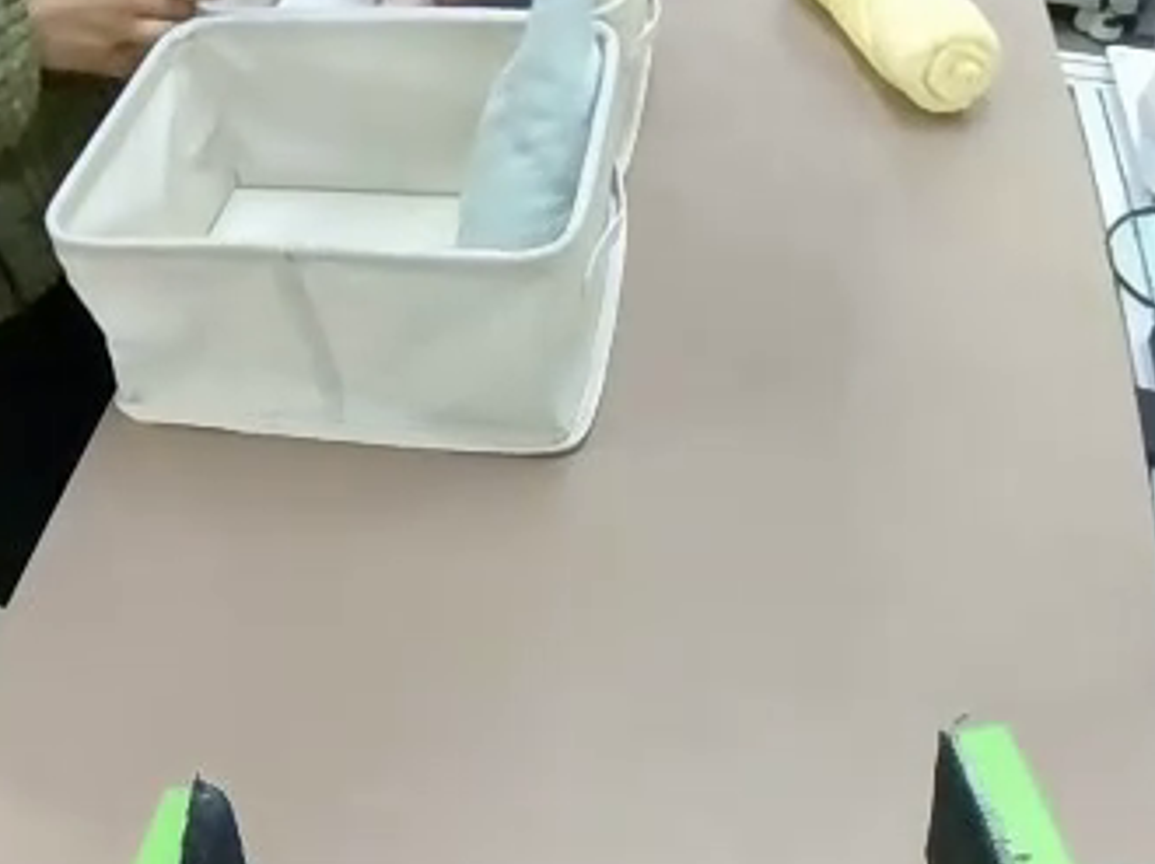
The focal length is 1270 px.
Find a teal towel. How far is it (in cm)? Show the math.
Position in the image: (533, 134)
Endpoints: (490, 88), (590, 110)
Apparent size = sqrt((590 - 490)^2 + (110 - 88)^2) = 102 px
Actual size: about 5.4 cm
Distance from the camera = focal length * actual size / apparent size = 1270 * 5.4 / 102 = 67.2 cm
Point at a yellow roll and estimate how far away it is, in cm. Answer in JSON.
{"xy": [929, 43], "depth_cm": 78.5}
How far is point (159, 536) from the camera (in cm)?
66.8
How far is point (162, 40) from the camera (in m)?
0.739
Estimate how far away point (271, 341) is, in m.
0.649
